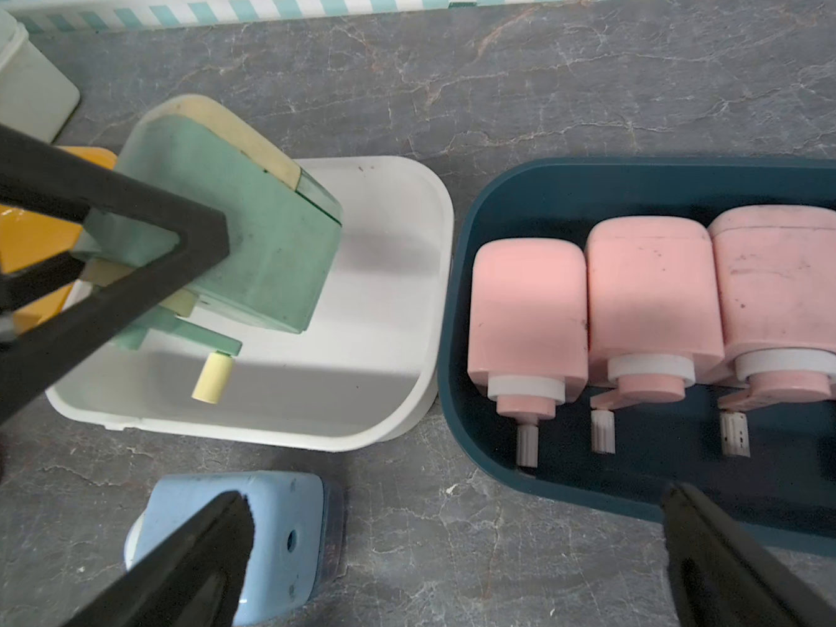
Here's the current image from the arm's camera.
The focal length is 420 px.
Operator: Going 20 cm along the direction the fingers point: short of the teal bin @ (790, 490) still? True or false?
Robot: false
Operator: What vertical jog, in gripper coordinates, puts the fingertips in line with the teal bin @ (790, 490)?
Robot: In the tool frame, the vertical correction needed to align with the teal bin @ (790, 490) is 9.2 cm down.
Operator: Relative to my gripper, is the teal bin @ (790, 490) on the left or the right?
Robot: To grasp the teal bin @ (790, 490), the jaws have to slide right.
